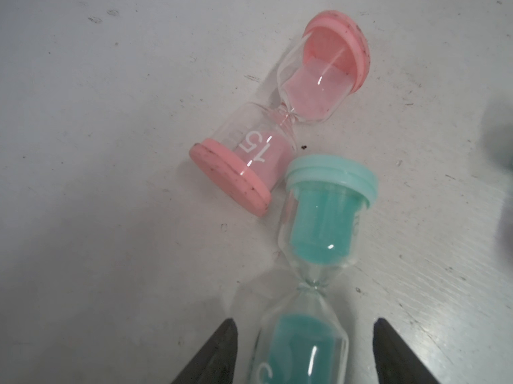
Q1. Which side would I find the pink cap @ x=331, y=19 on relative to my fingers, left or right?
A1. right

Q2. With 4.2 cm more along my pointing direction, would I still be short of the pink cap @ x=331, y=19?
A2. yes

